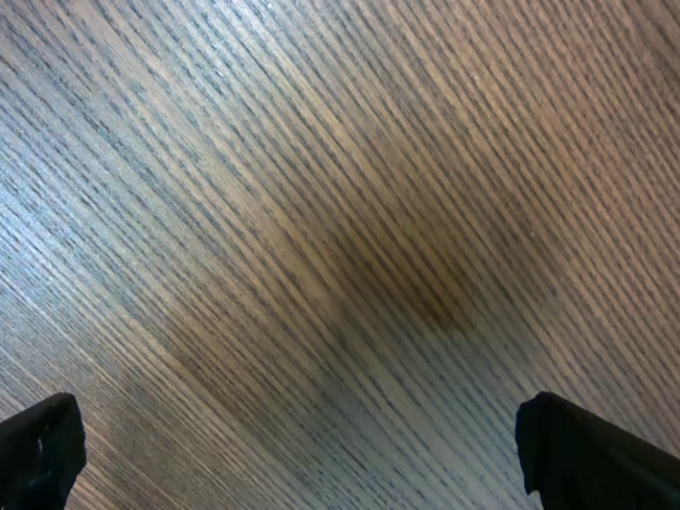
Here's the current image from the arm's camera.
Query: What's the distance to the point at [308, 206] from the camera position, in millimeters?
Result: 111 mm
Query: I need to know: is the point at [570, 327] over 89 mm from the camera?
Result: yes
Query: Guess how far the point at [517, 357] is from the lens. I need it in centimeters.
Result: 12.2 cm
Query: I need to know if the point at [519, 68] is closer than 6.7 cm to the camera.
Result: no
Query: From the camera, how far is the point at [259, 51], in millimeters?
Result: 103 mm
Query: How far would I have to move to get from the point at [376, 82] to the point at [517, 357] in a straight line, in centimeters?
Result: 7.8 cm
